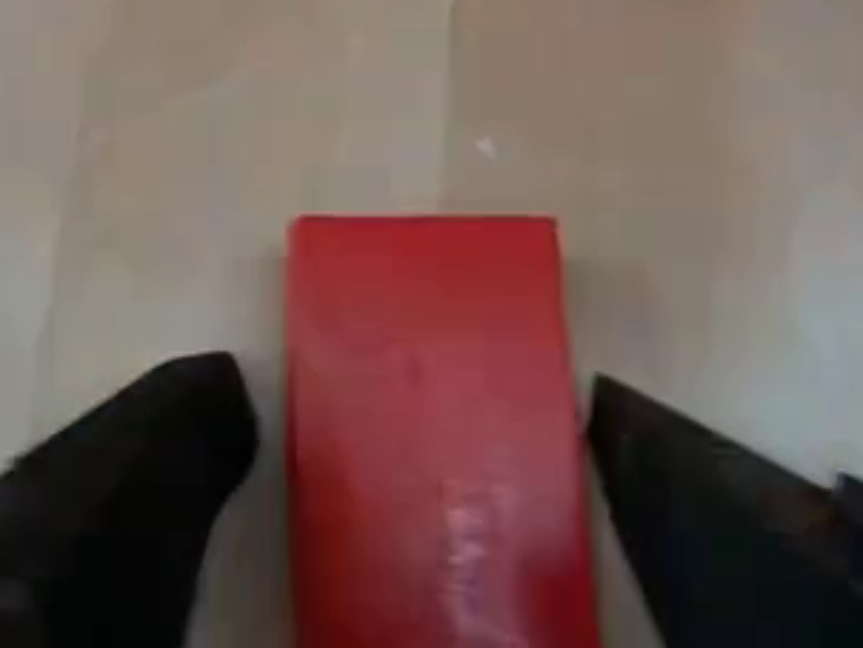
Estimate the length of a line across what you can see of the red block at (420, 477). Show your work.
Physical span ≈ 2.7 cm
Opposite edges: (288, 484), (582, 470)
Apparent span = √((582 − 288)² + (484 − 470)²) = 294 px
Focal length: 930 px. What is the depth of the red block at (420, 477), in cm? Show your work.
Distance = focal length × physical span / apparent span = 930 × 2.7 / 294 = 8.5 cm
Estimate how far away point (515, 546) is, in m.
0.082
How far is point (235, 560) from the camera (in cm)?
9.3
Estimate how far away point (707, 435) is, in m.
0.082
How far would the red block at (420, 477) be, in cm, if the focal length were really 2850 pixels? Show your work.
Distance = focal length × physical span / apparent span = 2850 × 2.7 / 294 = 26.2 cm
